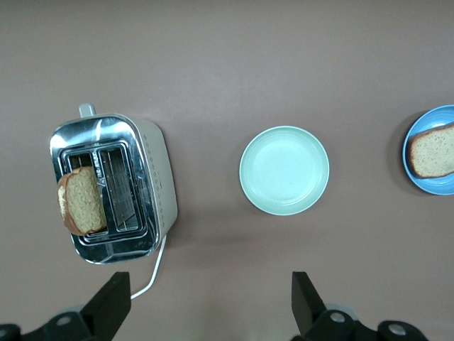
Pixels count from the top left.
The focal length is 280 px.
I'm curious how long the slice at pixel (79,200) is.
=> 0.099 m end to end.
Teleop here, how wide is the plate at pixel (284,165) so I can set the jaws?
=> Looks like 0.199 m.
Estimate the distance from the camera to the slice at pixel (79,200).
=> Maybe 0.430 m.
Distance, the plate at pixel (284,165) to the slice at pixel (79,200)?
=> Around 0.413 m.
